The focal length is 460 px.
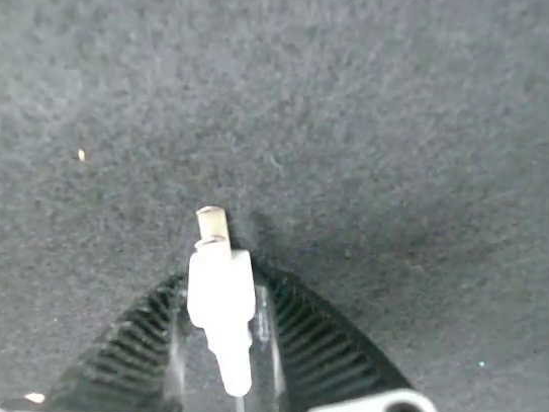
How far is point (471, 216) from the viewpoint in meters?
0.13

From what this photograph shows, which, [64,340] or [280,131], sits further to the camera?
[64,340]

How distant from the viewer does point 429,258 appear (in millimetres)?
140

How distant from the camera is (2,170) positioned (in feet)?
0.41

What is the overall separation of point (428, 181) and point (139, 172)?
7.8cm

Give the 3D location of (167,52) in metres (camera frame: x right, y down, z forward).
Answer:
(-0.025, -0.036, 0.108)

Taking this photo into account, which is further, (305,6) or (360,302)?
(360,302)

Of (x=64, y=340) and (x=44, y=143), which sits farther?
(x=64, y=340)

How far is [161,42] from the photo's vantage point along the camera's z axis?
0.11 meters

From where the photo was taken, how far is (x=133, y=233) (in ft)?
0.44

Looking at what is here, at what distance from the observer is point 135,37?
0.349 ft

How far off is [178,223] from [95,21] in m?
0.06

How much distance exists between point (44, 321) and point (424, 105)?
0.14 metres

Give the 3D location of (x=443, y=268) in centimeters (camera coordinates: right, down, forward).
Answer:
(5.2, 1.9, 14.3)

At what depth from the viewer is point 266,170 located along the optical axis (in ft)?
0.41

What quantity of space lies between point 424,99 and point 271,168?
4.2cm

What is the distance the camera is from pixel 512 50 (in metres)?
0.11

